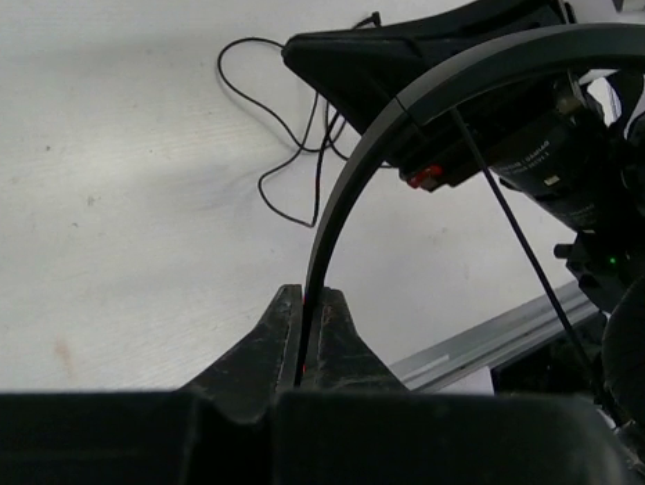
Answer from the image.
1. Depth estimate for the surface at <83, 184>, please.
approximately 0.387 m
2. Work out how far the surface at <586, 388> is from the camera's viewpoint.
approximately 0.569 m
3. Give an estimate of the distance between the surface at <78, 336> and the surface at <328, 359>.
approximately 0.339 m
